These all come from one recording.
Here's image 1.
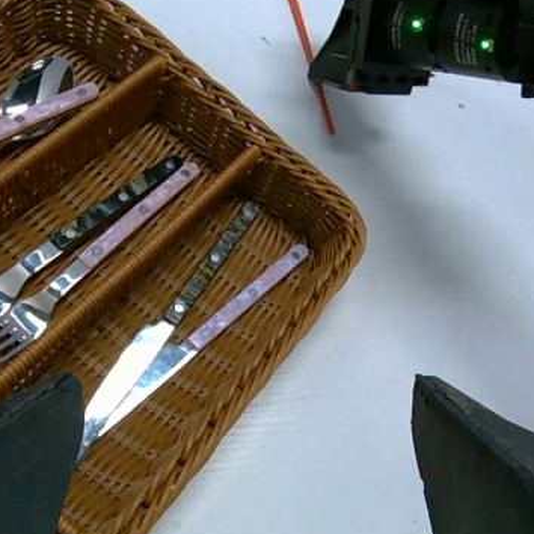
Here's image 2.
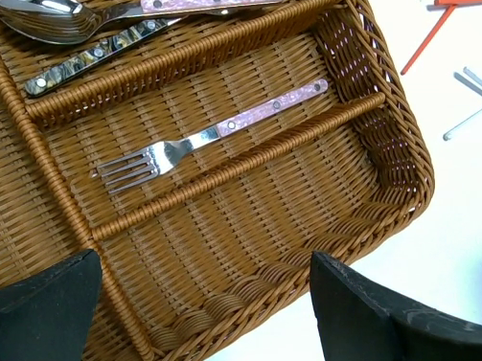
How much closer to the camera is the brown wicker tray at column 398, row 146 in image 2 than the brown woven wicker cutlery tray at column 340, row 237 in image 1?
3.5 in.
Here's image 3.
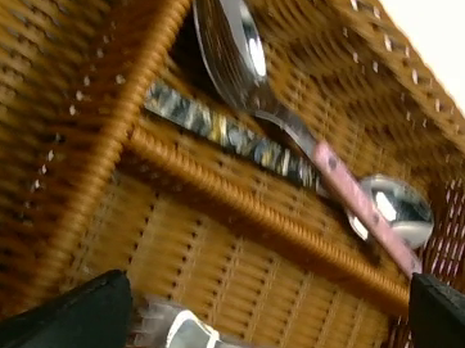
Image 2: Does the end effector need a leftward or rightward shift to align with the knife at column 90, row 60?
Left.
